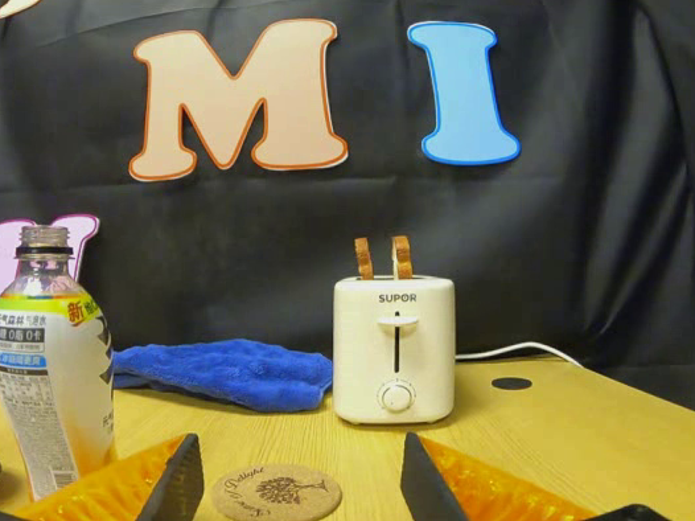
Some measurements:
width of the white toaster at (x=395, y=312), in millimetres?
Best guess: 134 millimetres.
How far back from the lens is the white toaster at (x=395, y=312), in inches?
The depth is 17.1 inches.
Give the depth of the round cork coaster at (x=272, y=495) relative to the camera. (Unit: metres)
Roughly 0.292 metres.
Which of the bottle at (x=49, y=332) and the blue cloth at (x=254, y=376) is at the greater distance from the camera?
That's the blue cloth.
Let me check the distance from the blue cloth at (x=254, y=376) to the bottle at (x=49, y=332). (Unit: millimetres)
I get 384 millimetres.
